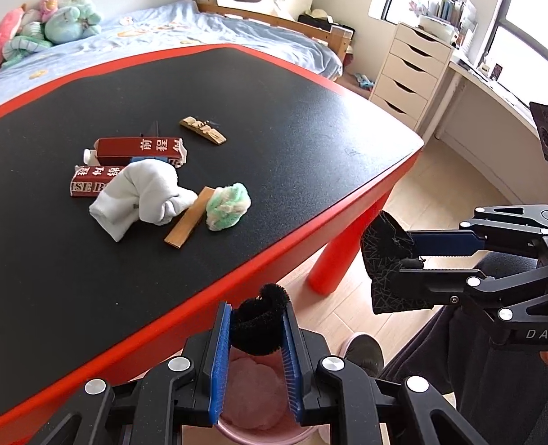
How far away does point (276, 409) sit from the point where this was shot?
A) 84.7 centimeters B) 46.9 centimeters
B) 46.9 centimeters

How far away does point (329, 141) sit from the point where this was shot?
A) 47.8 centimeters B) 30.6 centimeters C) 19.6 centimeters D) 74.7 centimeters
B) 30.6 centimeters

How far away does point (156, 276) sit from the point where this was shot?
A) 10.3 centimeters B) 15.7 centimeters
B) 15.7 centimeters

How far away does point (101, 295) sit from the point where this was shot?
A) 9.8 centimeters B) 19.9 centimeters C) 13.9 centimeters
C) 13.9 centimeters

